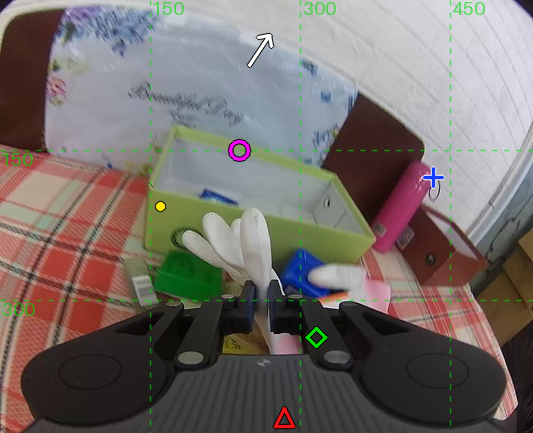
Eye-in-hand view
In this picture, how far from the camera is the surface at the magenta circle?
Approximately 0.355 metres.
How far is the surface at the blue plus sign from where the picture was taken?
Approximately 0.397 metres.
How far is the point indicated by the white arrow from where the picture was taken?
Approximately 0.279 metres.
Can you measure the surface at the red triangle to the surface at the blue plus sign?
Approximately 0.505 metres.
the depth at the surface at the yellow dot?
Approximately 0.216 metres.
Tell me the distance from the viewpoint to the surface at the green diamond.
Approximately 0.070 metres.
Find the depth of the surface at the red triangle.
Approximately 0.040 metres.
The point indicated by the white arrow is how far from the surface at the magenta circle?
Approximately 0.184 metres.
